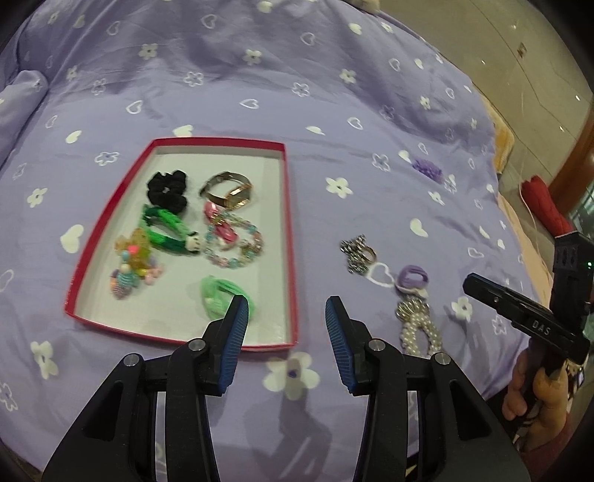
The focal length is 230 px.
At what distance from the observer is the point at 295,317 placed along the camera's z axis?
17.0cm

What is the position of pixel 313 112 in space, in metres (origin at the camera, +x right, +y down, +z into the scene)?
(0.058, -0.282, 0.432)

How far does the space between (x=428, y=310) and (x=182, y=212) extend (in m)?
0.307

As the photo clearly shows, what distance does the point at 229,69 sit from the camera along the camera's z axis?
1.260ft

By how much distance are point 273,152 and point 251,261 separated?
0.191 metres

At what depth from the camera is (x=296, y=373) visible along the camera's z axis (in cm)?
15.6

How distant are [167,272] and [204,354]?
0.155 meters

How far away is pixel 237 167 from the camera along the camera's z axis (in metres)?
0.311

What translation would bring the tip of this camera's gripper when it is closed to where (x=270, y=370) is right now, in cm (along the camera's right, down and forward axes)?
(-1.2, 6.2, 2.5)

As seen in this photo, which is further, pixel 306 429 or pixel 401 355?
pixel 306 429

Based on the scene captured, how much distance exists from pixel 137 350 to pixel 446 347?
307mm

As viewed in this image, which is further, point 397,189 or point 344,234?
point 397,189

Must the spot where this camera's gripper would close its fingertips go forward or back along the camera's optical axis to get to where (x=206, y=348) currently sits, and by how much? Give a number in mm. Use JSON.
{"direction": "back", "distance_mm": 56}

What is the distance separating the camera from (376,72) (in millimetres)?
435

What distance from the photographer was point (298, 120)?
403 millimetres

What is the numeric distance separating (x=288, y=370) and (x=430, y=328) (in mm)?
162

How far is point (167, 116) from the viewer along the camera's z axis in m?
0.338

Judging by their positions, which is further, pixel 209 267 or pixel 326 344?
pixel 209 267

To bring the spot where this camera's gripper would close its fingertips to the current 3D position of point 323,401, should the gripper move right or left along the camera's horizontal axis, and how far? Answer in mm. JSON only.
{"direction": "right", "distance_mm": 29}

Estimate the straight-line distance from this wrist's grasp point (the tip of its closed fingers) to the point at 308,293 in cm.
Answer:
8.8

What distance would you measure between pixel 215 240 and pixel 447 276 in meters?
0.315

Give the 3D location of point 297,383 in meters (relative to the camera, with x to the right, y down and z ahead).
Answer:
(0.009, 0.106, 0.150)

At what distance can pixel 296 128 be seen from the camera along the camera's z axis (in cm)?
38.8

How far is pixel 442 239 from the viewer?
32.6 cm

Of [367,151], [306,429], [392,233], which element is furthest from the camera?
[367,151]

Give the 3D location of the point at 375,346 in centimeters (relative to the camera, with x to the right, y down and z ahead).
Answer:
(3.3, 3.8, 7.5)

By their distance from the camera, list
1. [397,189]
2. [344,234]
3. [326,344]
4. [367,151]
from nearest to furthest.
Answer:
[326,344]
[344,234]
[397,189]
[367,151]
